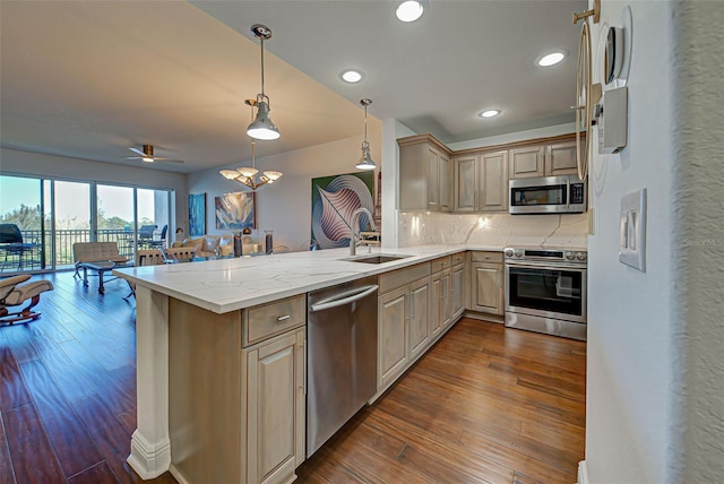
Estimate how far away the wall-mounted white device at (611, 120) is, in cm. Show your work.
Edge pixels: (611, 89), (611, 154)
Actual span ≈ 13.8 cm
Span in pixels = 154 − 89 = 65 px
Focal length ≈ 290 px
Depth = focal length × actual span ÷ span in pixels = 290 × 13.8 ÷ 65 = 61.6 cm
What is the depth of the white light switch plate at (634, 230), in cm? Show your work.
Edge pixels: (642, 188), (640, 271)
Actual span ≈ 15.4 cm
Span in pixels = √((642 − 640)² + (271 − 188)²) = 83 px
Depth = focal length × actual span ÷ span in pixels = 290 × 15.4 ÷ 83 = 53.8 cm
